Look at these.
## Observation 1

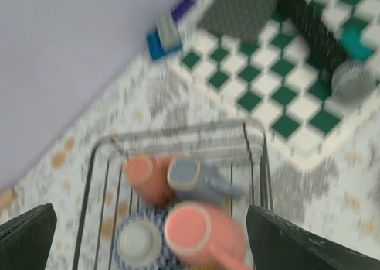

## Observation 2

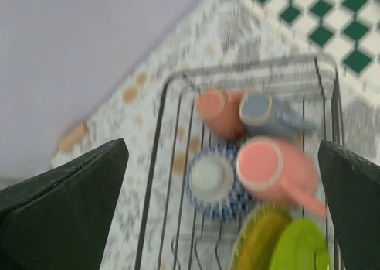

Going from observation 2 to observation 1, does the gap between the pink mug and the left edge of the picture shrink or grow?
Shrink.

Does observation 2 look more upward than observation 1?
No.

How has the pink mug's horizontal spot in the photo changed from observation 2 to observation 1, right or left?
Left.

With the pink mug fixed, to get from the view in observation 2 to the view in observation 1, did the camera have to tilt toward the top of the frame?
Yes.

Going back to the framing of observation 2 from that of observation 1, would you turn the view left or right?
Left.

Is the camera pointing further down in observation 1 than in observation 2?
No.

